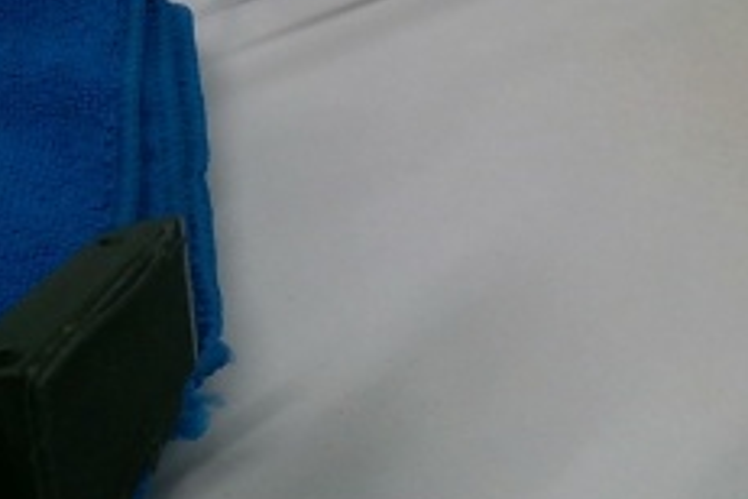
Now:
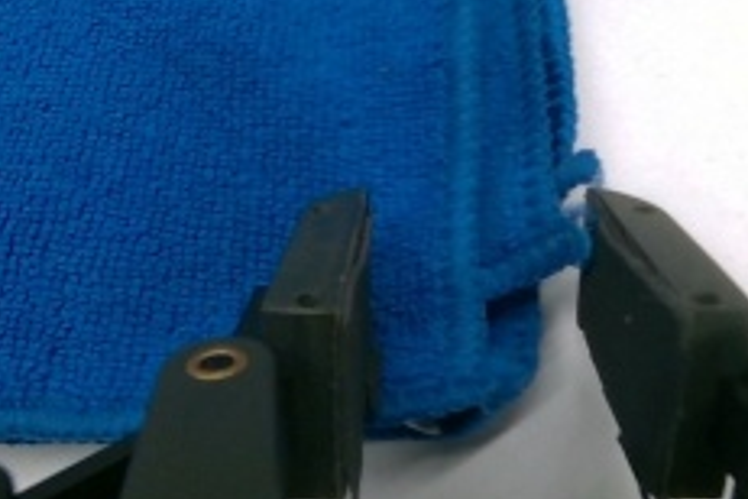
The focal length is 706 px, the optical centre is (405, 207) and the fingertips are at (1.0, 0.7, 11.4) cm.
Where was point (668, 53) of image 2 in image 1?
[303, 280]
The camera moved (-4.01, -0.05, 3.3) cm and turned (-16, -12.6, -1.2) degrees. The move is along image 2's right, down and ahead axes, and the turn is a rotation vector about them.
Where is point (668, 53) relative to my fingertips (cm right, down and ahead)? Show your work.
In image 1: (303, 280)
Lens distortion: small
With the camera's turn undone = (303, 280) rotated by (16, 12.6, 1.2) degrees = (460, 80)
Disparity in x = 460 - 668 = -208 px
Pixels from centre = 460 - 405 = 55 px
Depth = (focal length * move right - pixels from centre * move ahead) / disparity = (706 * (-4.01) - 55 * 3.3) / (-208) = (-2831.06 - 181.5) / (-208) = -3012.56 / (-208) = 14.5 cm
Right of the camera = (x - centre x) * depth / focal length = (668 - 405) * 14.5 / 706 = 5.4 cm
Down from the camera = (y - centre y) * depth / focal length = (53 - 207) * 14.5 / 706 = -3.2 cm
From the fingertips = (right, down, depth) - fingertips = (5.4, -3.2, 14.5) - (1.0, 0.7, 11.4) = (4.4, -3.9, 3.1) cm
Between the fingers? no
